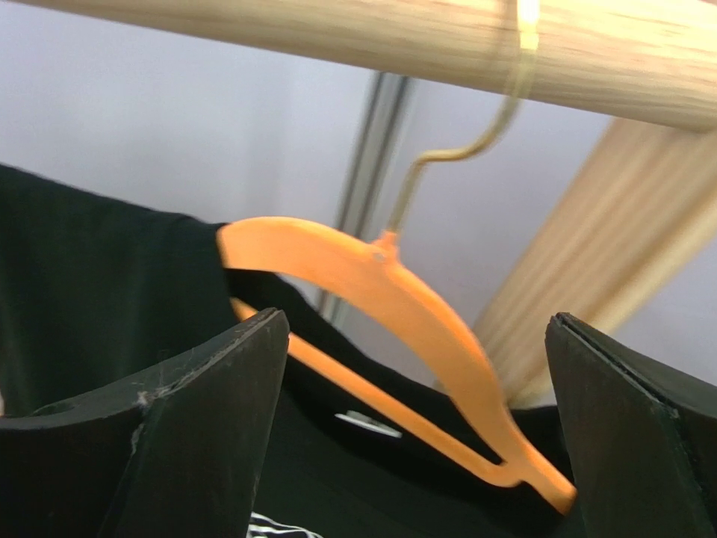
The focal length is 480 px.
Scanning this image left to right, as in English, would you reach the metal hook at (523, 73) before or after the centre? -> After
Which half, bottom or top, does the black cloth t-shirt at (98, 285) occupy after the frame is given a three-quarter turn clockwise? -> Bottom
